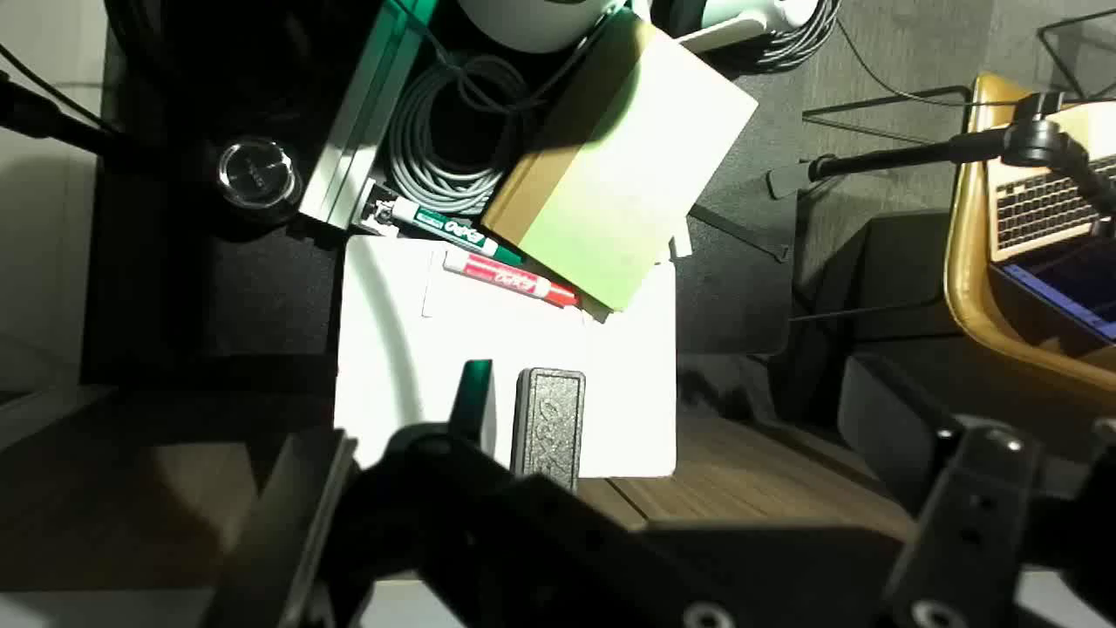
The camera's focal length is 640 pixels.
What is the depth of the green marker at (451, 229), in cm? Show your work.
True size ≈ 13.6 cm
Edge pixels: (367, 198), (519, 255)
Size in the image = sqrt((519 - 367)^2 + (255 - 198)^2) = 162 px
Distance from the camera = focal length * true size / size in the image = 640 * 13.6 / 162 = 53.7 cm
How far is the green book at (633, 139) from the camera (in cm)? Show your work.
True size ≈ 22.0 cm
Edge pixels: (550, 269), (689, 52)
Size in the image = sqrt((689 - 550)^2 + (269 - 52)^2) = 258 px
Distance from the camera = focal length * true size / size in the image = 640 * 22.0 / 258 = 54.6 cm
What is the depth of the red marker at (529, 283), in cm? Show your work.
True size ≈ 11.9 cm
Edge pixels: (446, 257), (577, 299)
Size in the image = sqrt((577 - 446)^2 + (299 - 257)^2) = 138 px
Distance from the camera = focal length * true size / size in the image = 640 * 11.9 / 138 = 55.2 cm
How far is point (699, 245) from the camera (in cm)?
64.5
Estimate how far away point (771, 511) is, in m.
1.061
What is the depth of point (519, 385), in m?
0.553
